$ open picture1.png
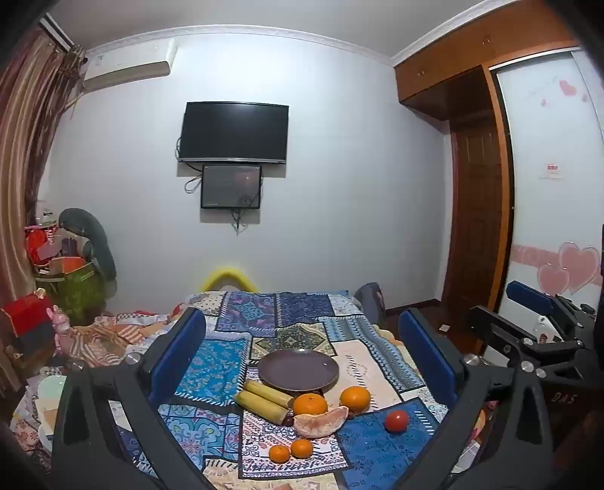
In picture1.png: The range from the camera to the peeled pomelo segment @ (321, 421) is 0.33 metres.
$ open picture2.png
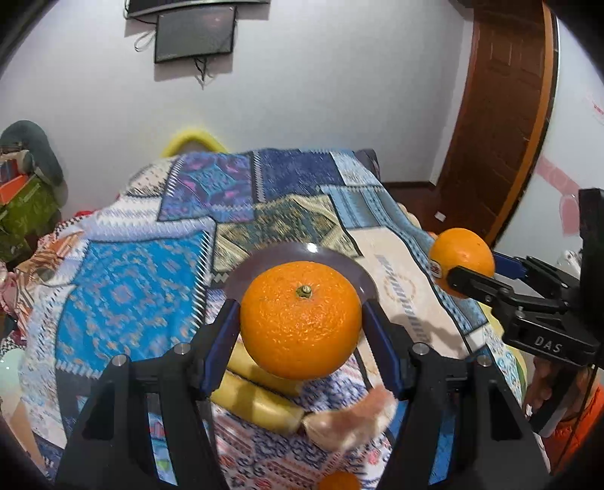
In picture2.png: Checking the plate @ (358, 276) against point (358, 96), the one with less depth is the plate @ (358, 276).
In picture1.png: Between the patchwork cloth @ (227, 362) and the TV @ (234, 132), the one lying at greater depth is the TV.
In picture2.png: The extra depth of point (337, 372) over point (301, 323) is 0.13 metres.
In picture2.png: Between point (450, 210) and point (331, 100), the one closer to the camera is point (331, 100).
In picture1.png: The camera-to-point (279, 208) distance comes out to 1.61 metres.
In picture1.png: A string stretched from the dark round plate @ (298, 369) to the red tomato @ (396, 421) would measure 0.28 metres.
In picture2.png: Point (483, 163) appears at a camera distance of 1.43 metres.
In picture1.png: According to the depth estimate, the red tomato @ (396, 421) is 0.31 metres from the camera.
